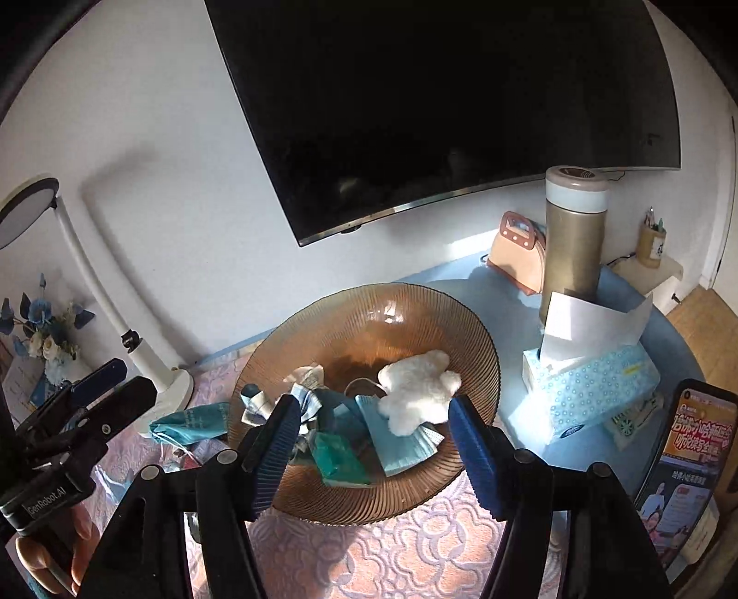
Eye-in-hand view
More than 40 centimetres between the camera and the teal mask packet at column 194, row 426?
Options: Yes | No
No
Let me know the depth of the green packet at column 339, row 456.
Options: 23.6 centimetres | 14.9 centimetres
23.6 centimetres
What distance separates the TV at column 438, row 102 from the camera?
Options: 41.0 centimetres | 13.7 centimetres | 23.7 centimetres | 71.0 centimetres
23.7 centimetres
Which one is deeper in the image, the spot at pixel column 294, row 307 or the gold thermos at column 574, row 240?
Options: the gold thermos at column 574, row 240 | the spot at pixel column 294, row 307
the spot at pixel column 294, row 307
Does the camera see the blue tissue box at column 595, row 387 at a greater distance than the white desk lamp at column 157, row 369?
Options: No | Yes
No
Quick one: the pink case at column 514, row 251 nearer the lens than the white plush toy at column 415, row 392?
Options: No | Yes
No
